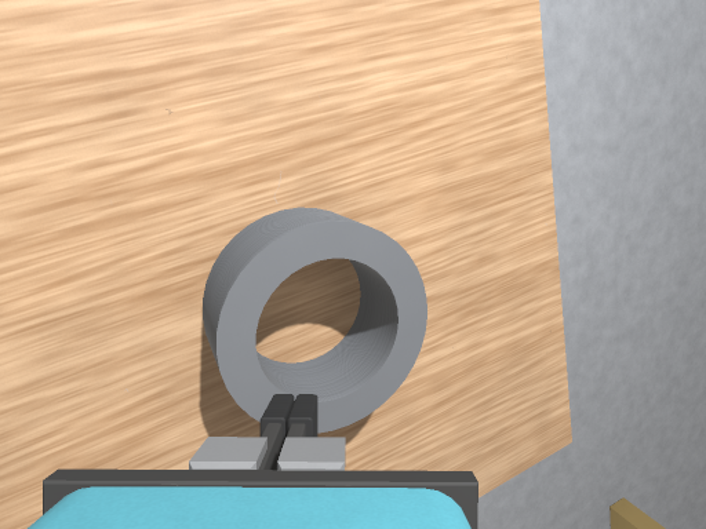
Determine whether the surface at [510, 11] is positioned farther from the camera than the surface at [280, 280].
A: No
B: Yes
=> B
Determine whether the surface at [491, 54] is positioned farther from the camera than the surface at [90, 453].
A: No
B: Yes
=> B
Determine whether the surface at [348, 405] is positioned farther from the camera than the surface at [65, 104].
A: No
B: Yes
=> B
